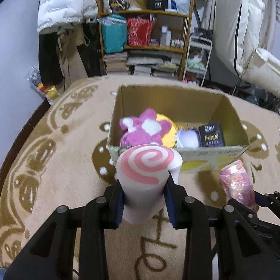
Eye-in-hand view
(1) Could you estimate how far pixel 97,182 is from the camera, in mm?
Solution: 247 mm
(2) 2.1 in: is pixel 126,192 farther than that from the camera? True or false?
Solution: true
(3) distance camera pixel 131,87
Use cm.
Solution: 25.0 cm
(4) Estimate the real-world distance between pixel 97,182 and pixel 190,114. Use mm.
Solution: 266 mm
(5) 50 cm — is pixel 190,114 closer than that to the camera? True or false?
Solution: true
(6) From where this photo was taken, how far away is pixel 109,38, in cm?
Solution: 76.0 cm
